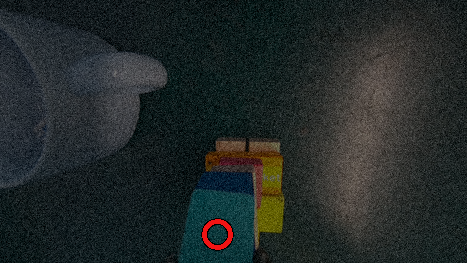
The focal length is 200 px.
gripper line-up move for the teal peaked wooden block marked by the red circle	Right 0.002m, up 0.018m
